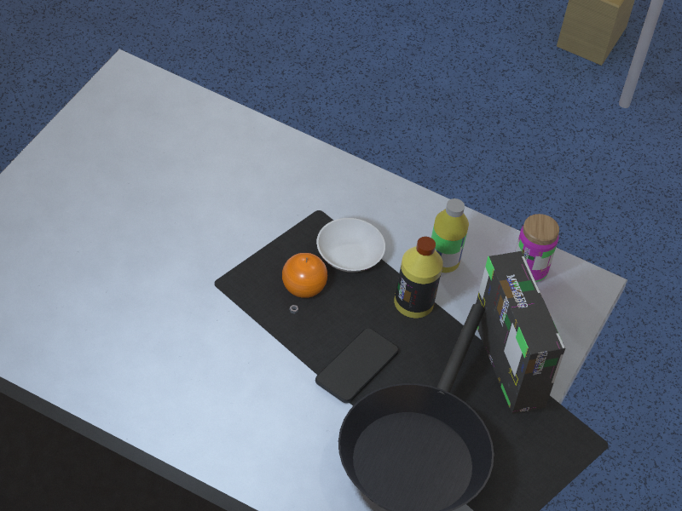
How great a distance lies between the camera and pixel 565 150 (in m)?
3.955

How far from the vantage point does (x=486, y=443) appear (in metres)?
2.537

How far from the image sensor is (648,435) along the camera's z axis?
3.442m

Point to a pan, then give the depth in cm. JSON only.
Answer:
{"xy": [419, 441], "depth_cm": 256.8}

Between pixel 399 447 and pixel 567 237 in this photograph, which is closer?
pixel 399 447

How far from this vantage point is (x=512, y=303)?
8.401 ft

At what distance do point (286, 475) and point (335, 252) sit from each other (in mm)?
453

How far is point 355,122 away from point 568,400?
35.49 inches

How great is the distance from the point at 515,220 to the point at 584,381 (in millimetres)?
465

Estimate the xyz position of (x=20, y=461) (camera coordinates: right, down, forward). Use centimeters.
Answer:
(-43.4, 27.8, 222.2)

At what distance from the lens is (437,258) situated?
2.656 meters

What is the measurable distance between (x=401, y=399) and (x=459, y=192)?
130.7 cm

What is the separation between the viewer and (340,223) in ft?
9.226

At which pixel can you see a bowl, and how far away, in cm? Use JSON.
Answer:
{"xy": [350, 244], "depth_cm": 281.2}

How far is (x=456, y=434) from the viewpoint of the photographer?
2.583m

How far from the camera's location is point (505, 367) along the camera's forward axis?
2.621 metres

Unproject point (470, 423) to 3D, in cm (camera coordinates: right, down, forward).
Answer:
(20.2, 26.3, 256.8)

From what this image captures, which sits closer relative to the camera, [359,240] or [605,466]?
[359,240]
